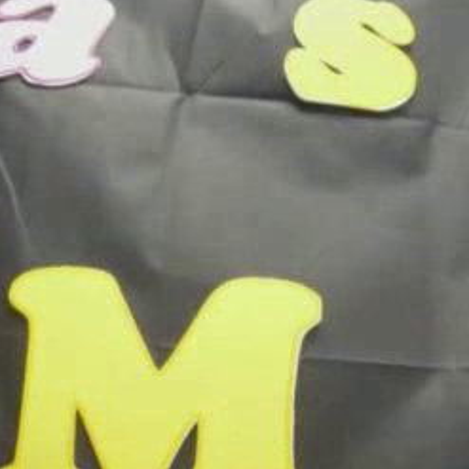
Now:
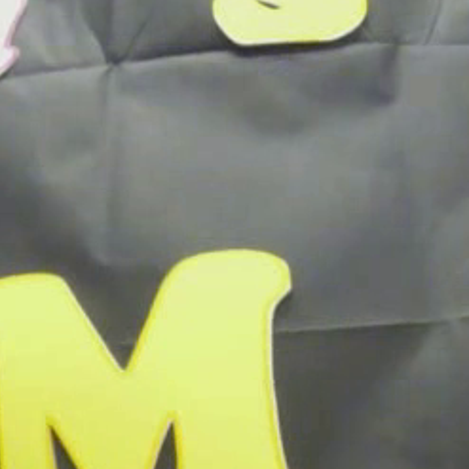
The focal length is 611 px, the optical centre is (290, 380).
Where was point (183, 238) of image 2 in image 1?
[230, 260]
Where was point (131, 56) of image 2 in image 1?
[204, 89]
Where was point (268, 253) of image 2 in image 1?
[306, 287]
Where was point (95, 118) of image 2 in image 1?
[164, 139]
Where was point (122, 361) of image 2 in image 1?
[158, 362]
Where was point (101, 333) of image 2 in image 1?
[143, 333]
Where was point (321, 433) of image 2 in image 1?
[327, 451]
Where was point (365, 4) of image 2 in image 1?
[413, 83]
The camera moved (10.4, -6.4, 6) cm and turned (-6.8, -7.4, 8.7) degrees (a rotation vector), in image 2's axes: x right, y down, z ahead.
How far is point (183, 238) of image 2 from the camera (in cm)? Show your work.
Match in image 1: (230, 260)
Lens distortion: too large to triangulate
Estimated depth ≈ 63.8 cm
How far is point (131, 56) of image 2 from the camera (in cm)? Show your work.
Match in image 1: (204, 89)
Lens distortion: too large to triangulate
Estimated depth ≈ 67.4 cm
